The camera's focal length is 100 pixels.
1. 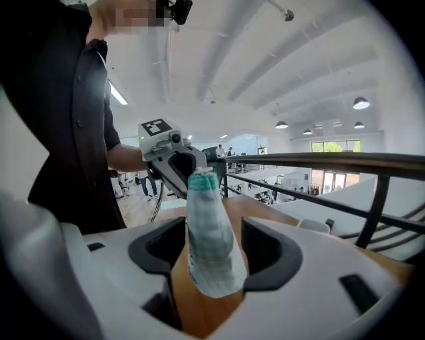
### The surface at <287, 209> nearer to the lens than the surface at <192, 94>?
yes

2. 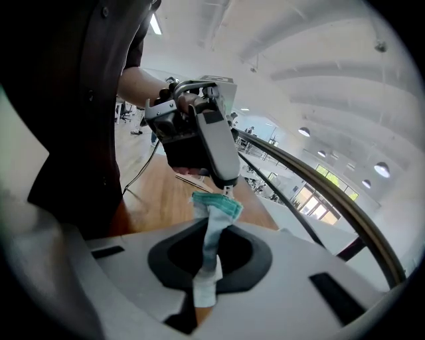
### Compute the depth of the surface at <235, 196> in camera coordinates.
0.47 m

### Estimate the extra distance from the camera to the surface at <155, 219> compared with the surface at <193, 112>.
0.12 m

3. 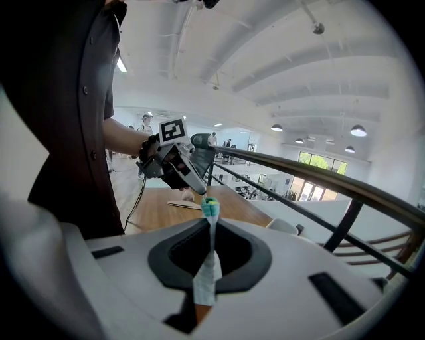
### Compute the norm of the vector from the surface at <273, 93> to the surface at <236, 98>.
1.72 m

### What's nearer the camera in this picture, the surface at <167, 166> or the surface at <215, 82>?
the surface at <167, 166>

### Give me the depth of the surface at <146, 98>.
3.09 m

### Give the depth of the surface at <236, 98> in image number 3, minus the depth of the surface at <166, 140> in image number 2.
4.03 m

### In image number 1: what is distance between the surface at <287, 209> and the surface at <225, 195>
1.32 m

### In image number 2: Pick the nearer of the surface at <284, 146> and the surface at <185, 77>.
the surface at <185, 77>

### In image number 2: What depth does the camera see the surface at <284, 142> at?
5.00 m

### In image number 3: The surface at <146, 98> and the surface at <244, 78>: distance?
3.94 m

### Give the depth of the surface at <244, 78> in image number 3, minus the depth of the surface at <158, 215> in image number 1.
2.44 m

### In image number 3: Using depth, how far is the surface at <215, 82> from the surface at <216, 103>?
0.93 m

